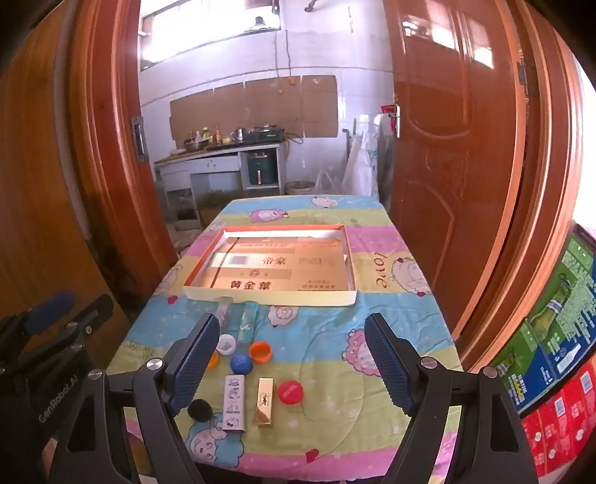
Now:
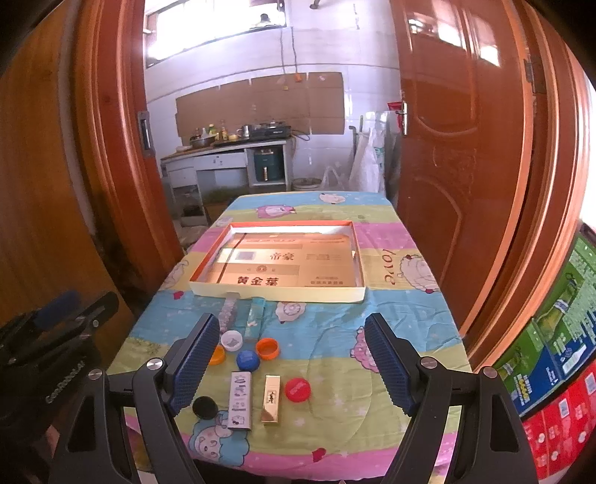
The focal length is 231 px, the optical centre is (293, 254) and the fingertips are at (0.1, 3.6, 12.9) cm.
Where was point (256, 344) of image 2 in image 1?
[249, 347]
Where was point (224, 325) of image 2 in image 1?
[221, 327]
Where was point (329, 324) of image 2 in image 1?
[321, 328]
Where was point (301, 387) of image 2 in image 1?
[293, 389]
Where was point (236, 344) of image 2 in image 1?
[229, 348]
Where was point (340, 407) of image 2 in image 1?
[332, 410]
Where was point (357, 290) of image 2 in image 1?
[349, 294]
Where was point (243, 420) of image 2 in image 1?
[238, 422]
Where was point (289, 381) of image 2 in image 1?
[282, 383]
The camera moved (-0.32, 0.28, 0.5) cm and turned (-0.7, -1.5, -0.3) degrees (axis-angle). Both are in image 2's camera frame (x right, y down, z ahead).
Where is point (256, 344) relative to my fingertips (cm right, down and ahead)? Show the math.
Match in image 1: (249, 347)
Lens distortion: small
Corrected for the turn = (249, 347) rotated by (0.7, 1.5, 0.3) degrees = (255, 343)
Disparity in x = 255 − 256 = -1 px, too small to triangulate
Depth ≈ 28.7 cm
Right of the camera ≈ -5.0 cm
Down from the camera ≈ 11.9 cm
From the fingertips = (right, down, depth) − fingertips = (-5.0, 11.9, 28.7) − (0.1, 3.6, 12.9) = (-5.1, 8.3, 15.8) cm
If I closed now, would that point be between the fingertips? no
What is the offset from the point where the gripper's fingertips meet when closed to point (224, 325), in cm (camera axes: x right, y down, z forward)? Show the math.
Match in image 1: (221, 327)
Lens distortion: small
Corrected for the turn = (221, 327) rotated by (0.7, 1.5, 0.3) degrees = (227, 323)
Disparity in x = 227 − 224 = 3 px, too small to triangulate
Depth ≈ 31.1 cm
Right of the camera ≈ -10.0 cm
Down from the camera ≈ 10.1 cm
From the fingertips = (right, down, depth) − fingertips = (-10.0, 10.1, 31.1) − (0.1, 3.6, 12.9) = (-10.1, 6.5, 18.2) cm
If I closed now, would that point be between the fingertips? no
